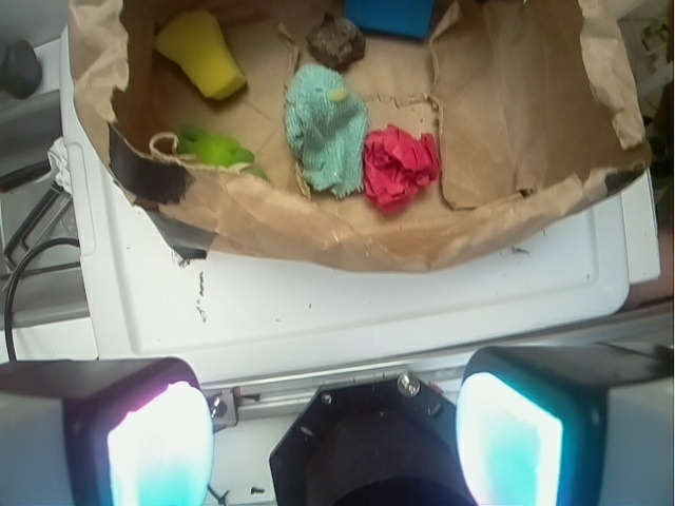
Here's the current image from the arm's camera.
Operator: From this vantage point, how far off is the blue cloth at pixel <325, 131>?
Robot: roughly 21.8 cm
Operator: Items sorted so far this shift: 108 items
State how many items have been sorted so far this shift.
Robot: So far this shift, 108 items have been sorted.
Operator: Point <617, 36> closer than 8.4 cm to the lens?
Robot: nope
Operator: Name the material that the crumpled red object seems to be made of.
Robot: Crumpled paper
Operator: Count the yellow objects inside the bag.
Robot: One yellow object
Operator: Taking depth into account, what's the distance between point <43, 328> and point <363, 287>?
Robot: roughly 28.7 cm
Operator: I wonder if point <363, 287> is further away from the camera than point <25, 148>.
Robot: nope
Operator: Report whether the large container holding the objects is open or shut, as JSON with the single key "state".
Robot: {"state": "open"}
